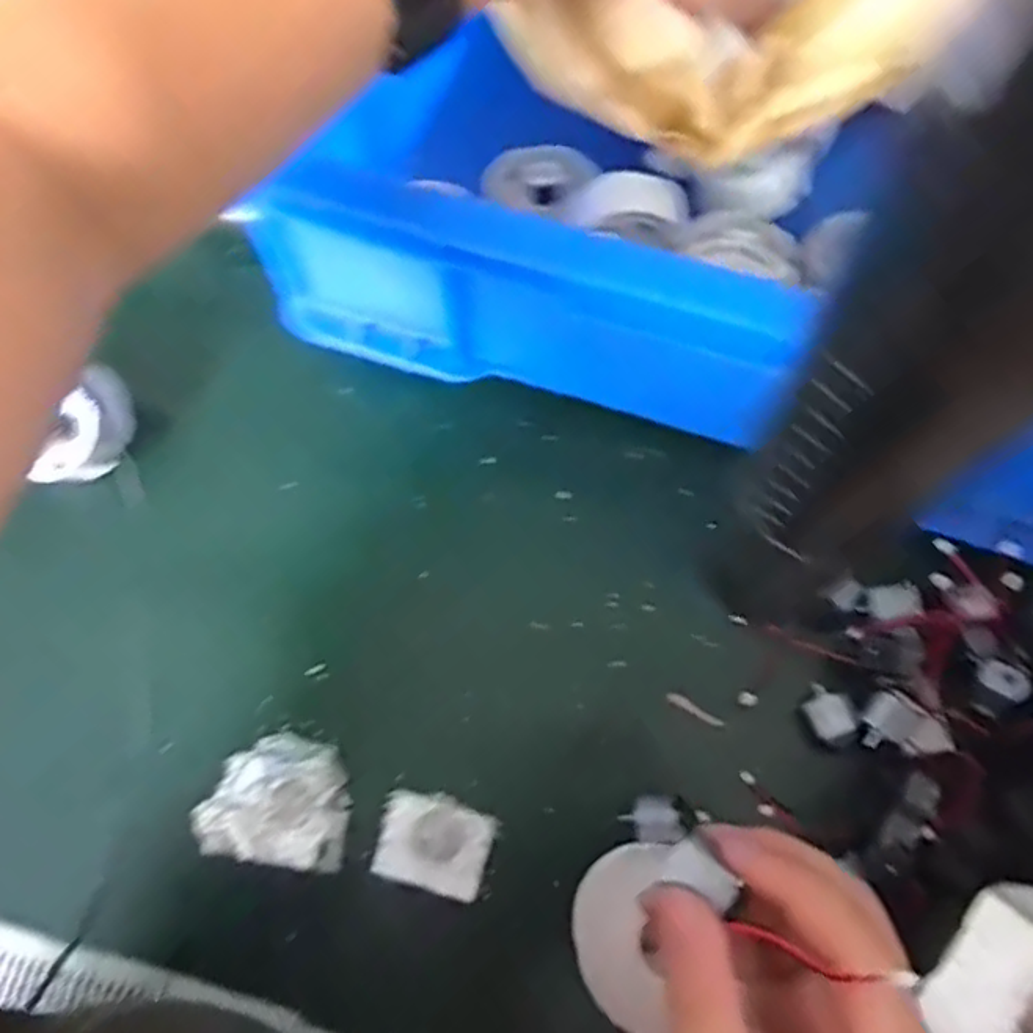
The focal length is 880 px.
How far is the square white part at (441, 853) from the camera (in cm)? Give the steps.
Endpoints: (381, 823), (488, 857)
Real span ≈ 4.9 cm
Span in the image = √((488 - 381)² + (857 - 823)²) = 112 px
Distance from the camera = focal length · real span / span in the image = 880 · 4.9 / 112 = 38.5 cm
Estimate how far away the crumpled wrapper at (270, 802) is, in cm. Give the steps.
Endpoints: (190, 811), (349, 811)
Real span ≈ 7.1 cm
Span in the image = 349 - 190 = 159 px
Distance from the camera = focal length · real span / span in the image = 880 · 7.1 / 159 = 39.3 cm
